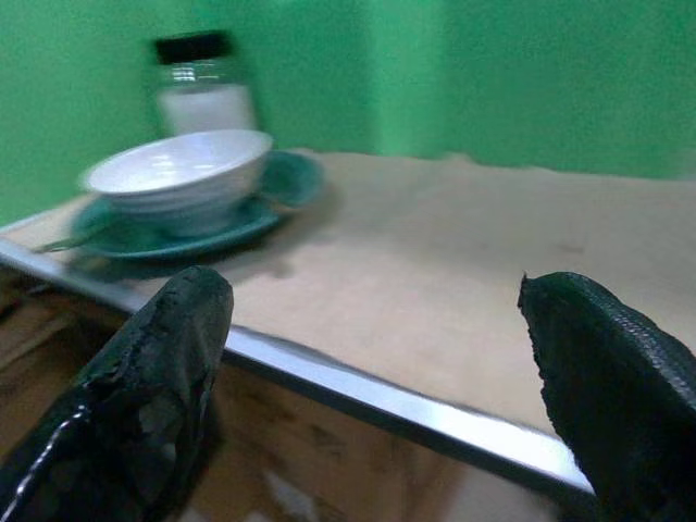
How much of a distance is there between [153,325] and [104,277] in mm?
327

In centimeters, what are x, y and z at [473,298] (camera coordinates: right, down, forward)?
(8.1, 2.8, 28.3)

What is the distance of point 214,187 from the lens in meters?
0.347

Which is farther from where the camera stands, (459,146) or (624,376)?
(459,146)

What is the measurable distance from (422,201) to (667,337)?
362 mm

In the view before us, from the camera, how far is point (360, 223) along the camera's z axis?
393mm

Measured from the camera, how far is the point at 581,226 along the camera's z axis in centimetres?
35.0

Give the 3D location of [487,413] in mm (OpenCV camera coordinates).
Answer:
(65, 75, 206)

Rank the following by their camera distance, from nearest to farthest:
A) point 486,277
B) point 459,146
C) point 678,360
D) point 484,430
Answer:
point 678,360 → point 484,430 → point 486,277 → point 459,146

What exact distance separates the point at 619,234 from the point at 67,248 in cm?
44.4

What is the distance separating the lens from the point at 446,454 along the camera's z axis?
7.96 inches

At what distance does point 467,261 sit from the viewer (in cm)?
32.4

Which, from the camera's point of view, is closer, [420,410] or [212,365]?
[212,365]

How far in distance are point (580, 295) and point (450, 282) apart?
22.4cm

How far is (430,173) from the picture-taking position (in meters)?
0.481

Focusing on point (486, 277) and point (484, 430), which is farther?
point (486, 277)

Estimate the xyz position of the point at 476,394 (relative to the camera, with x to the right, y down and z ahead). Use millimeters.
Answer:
(63, 69, 216)

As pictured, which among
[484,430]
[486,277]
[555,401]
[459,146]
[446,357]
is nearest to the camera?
[555,401]

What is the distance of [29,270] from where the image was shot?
0.385 m

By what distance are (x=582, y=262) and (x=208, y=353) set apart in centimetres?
29.6

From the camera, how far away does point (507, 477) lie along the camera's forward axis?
0.620 ft

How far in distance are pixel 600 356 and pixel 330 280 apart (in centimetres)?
25.3

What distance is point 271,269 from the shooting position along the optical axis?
33.8 cm
